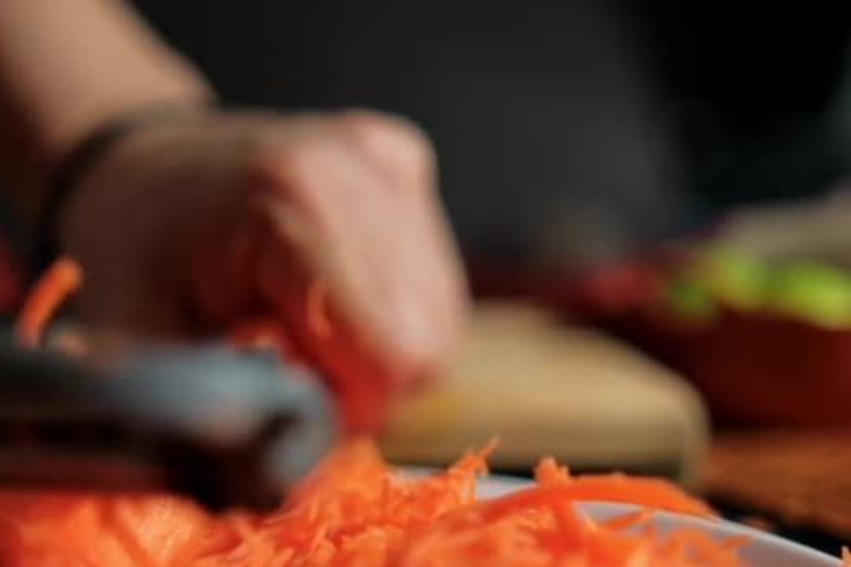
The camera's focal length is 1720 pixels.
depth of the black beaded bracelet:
0.497 m.
